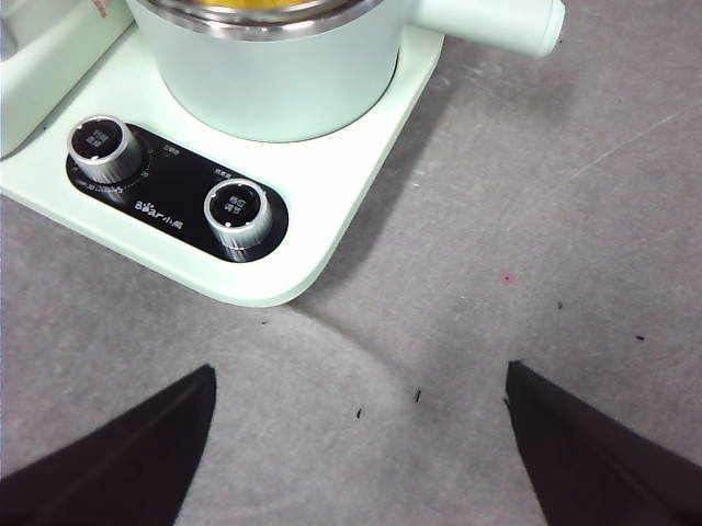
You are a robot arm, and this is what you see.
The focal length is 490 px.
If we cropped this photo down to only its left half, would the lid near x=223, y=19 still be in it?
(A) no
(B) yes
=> B
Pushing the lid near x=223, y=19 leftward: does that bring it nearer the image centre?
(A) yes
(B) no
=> B
